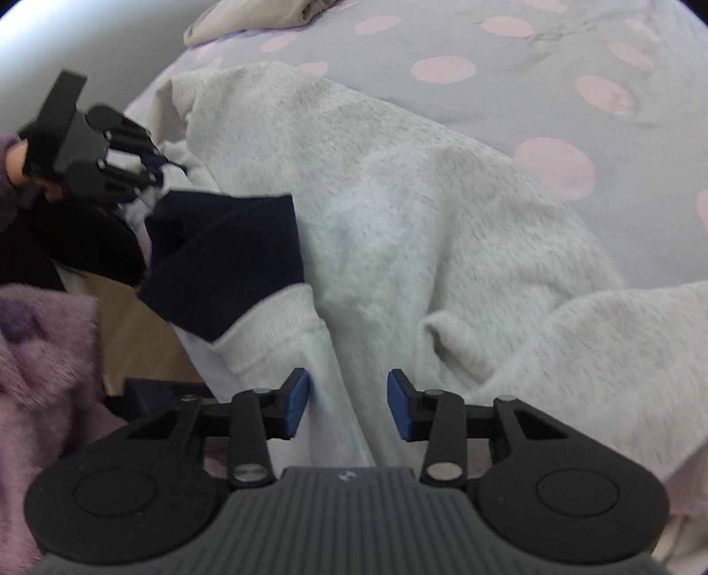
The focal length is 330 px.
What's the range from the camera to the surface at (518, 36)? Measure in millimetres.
271 mm
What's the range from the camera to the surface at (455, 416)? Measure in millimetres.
80 mm
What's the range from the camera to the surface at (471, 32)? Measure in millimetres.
298 mm
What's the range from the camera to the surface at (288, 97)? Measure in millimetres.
291 mm
